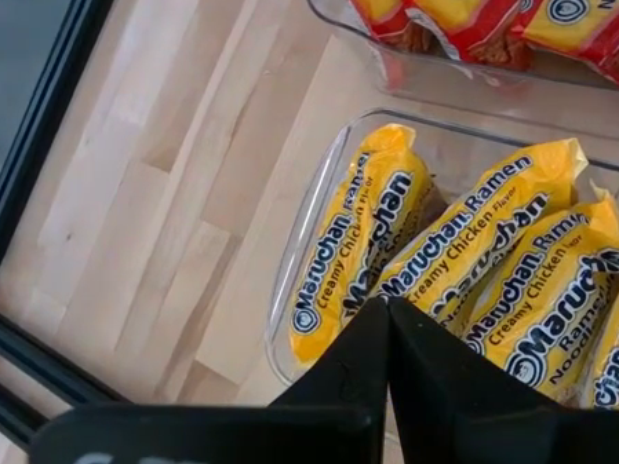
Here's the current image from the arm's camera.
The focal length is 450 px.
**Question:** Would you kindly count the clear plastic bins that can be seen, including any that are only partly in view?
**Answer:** There are two clear plastic bins in view.

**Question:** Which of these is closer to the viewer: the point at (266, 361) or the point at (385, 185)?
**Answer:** point at (385, 185)

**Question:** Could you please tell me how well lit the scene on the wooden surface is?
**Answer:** Bright and evenly lit

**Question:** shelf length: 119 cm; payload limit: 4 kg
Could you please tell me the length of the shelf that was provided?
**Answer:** The shelf is given as 119 cm long.

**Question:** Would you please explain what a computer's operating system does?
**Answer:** An operating system manages a computer's hardware and lets other programs run on it.

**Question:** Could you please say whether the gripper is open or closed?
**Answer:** The gripper looks closed, with its fingers together.

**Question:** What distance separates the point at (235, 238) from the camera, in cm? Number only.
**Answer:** 37.3

